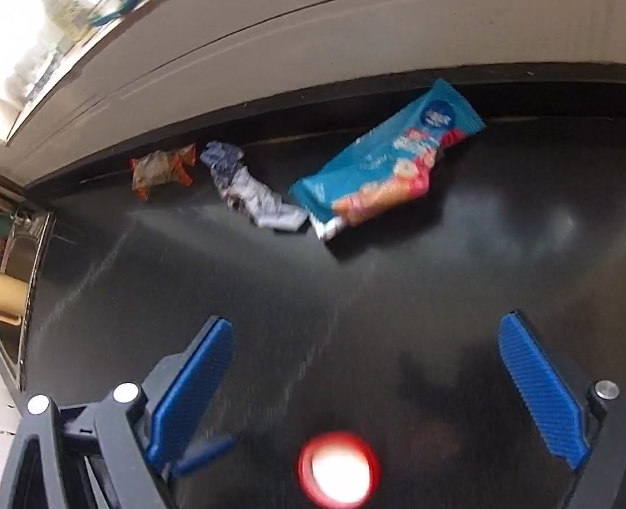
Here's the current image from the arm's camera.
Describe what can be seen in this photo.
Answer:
A teal and pink snack packet and two crumpled wrappers lie in a row near the back of a dark counter. A round red object with a bright white center is near the front, between two gripper fingers with blue pads. A window and part of a sink are visible at the left.
What's the distance from my viewpoint to the cap seen at (340, 472)? Reply in plain English.
Answer:
Measured from the camera, the cap seen at (340, 472) is 19.8 cm away.
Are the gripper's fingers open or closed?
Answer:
Open
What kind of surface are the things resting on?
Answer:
A shiny black countertop
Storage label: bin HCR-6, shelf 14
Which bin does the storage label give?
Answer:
The label gives bin HCR-6.
